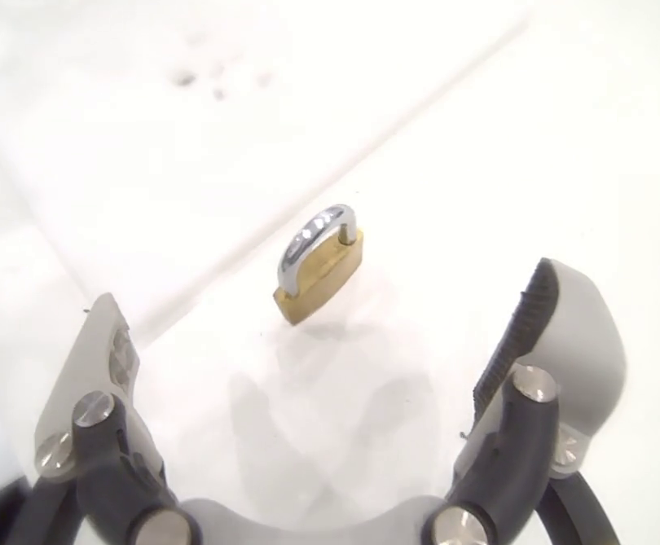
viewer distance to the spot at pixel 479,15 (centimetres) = 24
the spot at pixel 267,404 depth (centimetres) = 17
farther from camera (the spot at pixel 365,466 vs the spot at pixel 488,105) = spot at pixel 488,105
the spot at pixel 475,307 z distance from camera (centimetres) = 18
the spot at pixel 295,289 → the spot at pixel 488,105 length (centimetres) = 16
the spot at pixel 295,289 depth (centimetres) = 15
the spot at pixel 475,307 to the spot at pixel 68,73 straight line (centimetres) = 28
